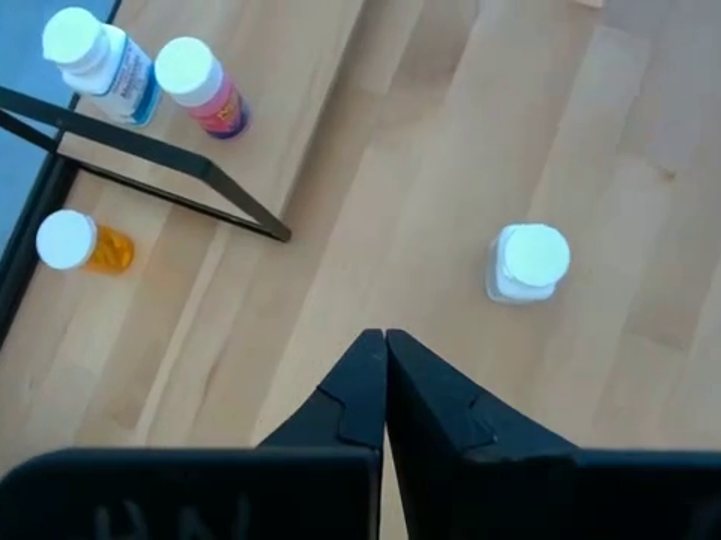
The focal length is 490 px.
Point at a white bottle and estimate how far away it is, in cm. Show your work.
Position in the image: (107, 68)
Edge pixels: (81, 93), (126, 35)
Apparent size = √((126 - 81)² + (93 - 35)²) = 73 px
Physical size ≈ 5.0 cm
Distance from the camera = focal length × physical size / apparent size = 490 × 5.0 / 73 = 33.6 cm
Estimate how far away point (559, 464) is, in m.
0.036
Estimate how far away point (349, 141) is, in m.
0.411
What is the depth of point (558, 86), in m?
0.395
